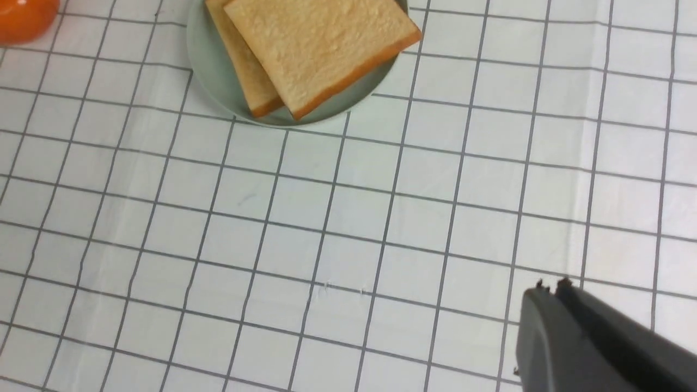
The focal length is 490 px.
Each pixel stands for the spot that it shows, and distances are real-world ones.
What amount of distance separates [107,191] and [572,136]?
1.231ft

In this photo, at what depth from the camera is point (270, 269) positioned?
385 millimetres

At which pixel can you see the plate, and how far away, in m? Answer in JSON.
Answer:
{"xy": [209, 71], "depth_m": 0.417}

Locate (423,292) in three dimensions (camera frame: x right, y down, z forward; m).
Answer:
(0.047, 0.064, 0.360)

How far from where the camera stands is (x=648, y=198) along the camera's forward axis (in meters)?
0.346

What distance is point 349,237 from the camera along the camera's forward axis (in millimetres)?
380

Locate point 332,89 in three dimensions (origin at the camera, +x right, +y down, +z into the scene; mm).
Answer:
(-20, -88, 373)

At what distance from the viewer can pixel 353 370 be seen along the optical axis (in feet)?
1.173

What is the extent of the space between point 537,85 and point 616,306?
0.556ft

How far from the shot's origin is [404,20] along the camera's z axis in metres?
0.367

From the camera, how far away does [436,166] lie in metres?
0.380

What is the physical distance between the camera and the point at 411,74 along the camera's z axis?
39.9 centimetres

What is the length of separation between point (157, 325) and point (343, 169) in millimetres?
192

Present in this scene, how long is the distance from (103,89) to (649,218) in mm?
452

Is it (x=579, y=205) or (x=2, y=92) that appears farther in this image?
(x=2, y=92)

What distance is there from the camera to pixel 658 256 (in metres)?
0.330
